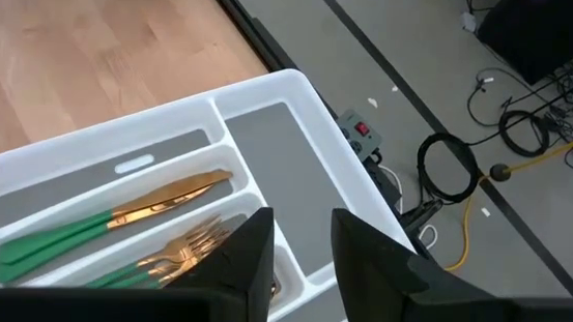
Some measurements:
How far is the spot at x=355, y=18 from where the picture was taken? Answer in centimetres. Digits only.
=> 190.3
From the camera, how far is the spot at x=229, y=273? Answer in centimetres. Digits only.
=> 6.2
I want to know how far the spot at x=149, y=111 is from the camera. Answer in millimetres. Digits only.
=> 347
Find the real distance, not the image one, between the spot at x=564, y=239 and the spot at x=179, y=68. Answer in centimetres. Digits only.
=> 192.5
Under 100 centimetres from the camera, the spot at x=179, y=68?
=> Yes
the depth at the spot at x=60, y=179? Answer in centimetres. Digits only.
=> 33.7
